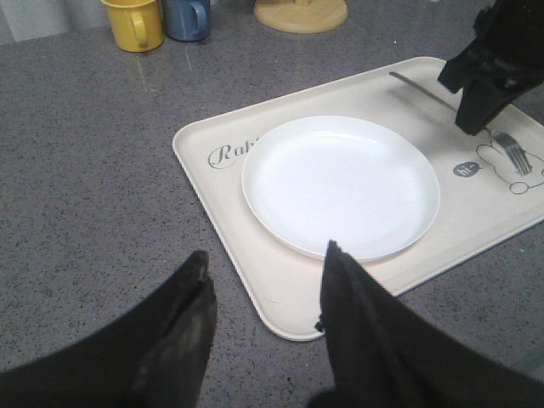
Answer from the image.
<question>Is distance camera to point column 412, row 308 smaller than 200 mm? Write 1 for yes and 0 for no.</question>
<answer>0</answer>
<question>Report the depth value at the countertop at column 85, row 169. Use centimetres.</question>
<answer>42.3 cm</answer>
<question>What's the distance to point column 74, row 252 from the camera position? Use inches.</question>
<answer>14.0 in</answer>
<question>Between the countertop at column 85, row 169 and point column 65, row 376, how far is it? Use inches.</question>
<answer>15.5 in</answer>
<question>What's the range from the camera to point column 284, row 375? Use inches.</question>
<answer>11.4 in</answer>
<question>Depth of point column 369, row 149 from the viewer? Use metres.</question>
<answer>0.444 m</answer>
